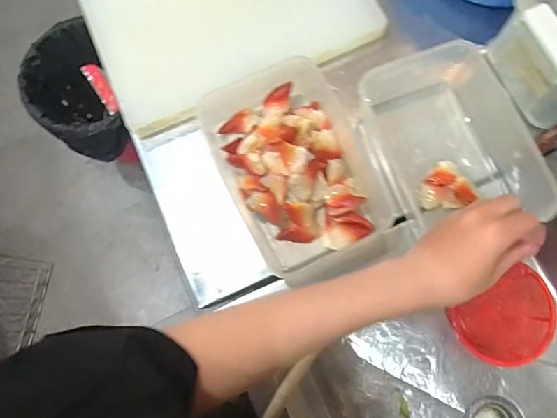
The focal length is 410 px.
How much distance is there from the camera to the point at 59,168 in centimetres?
150.8

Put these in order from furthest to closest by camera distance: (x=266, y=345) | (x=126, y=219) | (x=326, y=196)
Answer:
(x=126, y=219) > (x=326, y=196) > (x=266, y=345)

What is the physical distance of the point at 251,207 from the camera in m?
0.528

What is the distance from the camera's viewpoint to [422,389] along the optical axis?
78.4 cm

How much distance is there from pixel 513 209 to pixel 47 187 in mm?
1544

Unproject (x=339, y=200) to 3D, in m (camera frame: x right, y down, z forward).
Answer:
(0.078, -0.010, 0.527)

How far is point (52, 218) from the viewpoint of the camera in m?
1.514

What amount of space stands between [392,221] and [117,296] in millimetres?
1192

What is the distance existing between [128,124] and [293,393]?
41.0cm

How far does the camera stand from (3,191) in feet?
4.940

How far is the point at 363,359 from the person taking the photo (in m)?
0.806

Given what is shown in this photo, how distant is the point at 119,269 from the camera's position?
1482 millimetres

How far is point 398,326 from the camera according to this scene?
0.813 m

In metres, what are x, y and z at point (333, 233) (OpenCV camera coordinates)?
(0.073, 0.032, 0.539)

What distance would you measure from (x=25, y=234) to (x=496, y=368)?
1506mm

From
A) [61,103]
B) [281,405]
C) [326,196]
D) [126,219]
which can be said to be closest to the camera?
[281,405]

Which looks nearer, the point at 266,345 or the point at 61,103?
the point at 266,345

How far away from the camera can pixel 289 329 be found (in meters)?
0.341

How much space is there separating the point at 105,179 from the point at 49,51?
449mm

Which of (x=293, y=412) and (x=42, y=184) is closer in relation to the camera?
(x=293, y=412)

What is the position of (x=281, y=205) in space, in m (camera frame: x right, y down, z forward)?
(0.004, -0.004, 0.528)

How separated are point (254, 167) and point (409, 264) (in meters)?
0.249

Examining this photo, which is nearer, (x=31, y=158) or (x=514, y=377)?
(x=514, y=377)
